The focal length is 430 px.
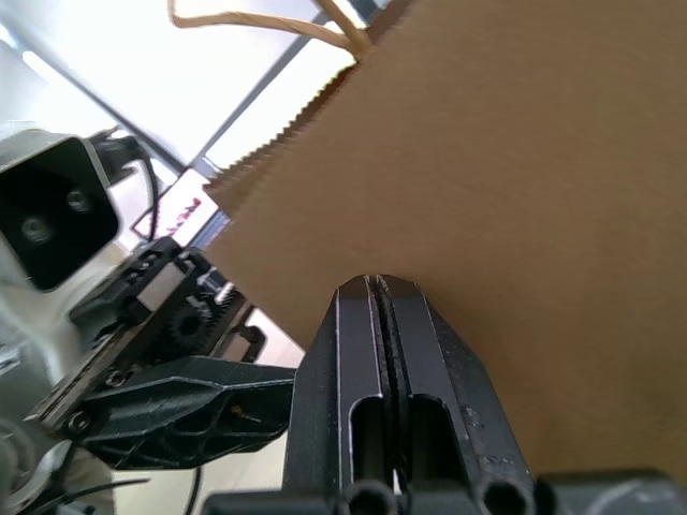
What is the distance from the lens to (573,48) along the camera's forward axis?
81 millimetres

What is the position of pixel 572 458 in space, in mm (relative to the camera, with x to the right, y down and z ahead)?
(54, 47, 97)

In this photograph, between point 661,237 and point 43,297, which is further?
point 43,297

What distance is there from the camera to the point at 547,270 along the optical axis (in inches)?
3.59

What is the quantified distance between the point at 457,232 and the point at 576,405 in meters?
0.047

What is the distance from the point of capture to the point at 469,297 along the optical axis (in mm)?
98

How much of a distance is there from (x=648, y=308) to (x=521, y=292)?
0.025 metres

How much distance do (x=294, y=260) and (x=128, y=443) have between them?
67 mm

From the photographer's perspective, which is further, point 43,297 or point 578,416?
point 43,297

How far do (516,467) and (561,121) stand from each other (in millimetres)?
66

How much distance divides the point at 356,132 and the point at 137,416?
0.317 feet

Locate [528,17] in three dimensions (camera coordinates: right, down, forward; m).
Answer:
(0.037, -0.047, 0.082)

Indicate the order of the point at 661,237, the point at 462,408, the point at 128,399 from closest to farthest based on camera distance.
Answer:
the point at 462,408 → the point at 661,237 → the point at 128,399

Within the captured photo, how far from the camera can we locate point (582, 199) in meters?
0.087

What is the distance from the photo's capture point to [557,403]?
0.314 feet

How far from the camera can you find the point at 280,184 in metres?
0.105

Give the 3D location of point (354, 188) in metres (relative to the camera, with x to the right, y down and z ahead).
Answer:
(0.004, -0.016, 0.100)

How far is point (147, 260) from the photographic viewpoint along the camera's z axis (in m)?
0.135

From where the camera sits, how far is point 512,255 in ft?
0.306

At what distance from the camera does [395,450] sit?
6.2cm

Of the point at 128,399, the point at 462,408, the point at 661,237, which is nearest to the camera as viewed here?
the point at 462,408

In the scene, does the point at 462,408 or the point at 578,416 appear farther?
the point at 578,416
